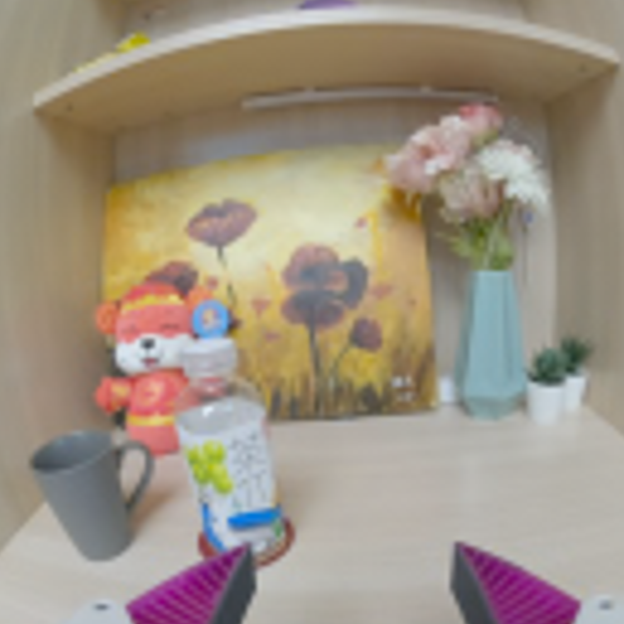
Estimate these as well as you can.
Comparing how far the spot at (234,157) and the spot at (200,602) are from the camera, the nearer is the spot at (200,602).
The vector from the spot at (200,602) to the spot at (200,331) has a length of 0.47 metres.
From the viewpoint of this photo, the spot at (84,500) is 0.29 metres away.
The spot at (200,331) appears at a camera distance of 0.56 metres.
